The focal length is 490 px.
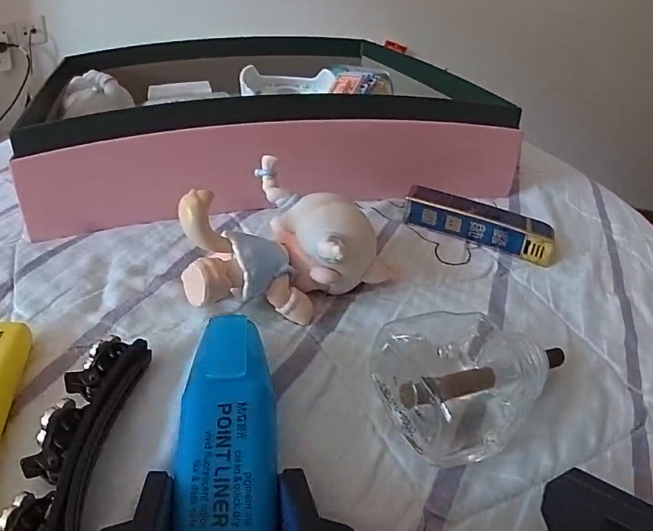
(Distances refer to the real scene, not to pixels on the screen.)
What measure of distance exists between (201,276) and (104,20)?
134.5cm

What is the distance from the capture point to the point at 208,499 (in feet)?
0.32

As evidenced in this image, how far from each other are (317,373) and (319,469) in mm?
37

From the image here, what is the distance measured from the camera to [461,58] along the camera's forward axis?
1.57 metres

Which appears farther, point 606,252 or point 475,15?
point 475,15

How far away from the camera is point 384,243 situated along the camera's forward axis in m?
0.23

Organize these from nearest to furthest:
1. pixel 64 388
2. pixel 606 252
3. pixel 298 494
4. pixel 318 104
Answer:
pixel 298 494, pixel 64 388, pixel 318 104, pixel 606 252

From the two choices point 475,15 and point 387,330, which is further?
point 475,15

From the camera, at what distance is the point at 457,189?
0.29m

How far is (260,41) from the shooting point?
1.370 ft

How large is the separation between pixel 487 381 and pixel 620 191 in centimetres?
253.3

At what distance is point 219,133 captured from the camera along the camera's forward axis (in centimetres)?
22.0

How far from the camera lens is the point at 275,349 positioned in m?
0.16

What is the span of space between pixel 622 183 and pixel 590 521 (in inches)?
101.20

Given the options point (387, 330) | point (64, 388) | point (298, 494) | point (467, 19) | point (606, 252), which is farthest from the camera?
point (467, 19)

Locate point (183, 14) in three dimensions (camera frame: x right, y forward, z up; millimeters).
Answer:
(-360, 1228, 738)

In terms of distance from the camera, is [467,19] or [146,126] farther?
[467,19]

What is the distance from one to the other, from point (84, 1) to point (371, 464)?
1427 mm

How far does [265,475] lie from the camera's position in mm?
105

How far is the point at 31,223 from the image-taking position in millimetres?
207

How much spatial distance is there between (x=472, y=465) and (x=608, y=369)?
3.43 inches

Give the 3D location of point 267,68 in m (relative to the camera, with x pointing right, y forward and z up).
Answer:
(-0.047, 0.432, 0.187)

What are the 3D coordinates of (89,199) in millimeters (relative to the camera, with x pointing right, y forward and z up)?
(-111, 213, 35)
